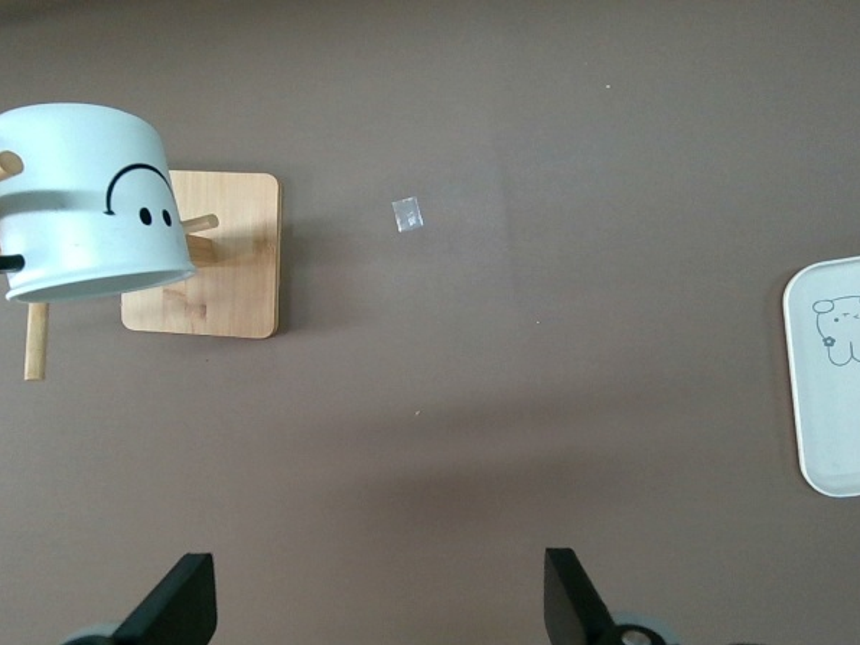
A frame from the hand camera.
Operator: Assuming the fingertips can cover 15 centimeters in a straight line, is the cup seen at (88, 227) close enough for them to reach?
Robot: no
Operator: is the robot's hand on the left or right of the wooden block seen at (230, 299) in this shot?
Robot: right
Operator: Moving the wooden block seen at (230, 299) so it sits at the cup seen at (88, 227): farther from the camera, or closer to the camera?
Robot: closer
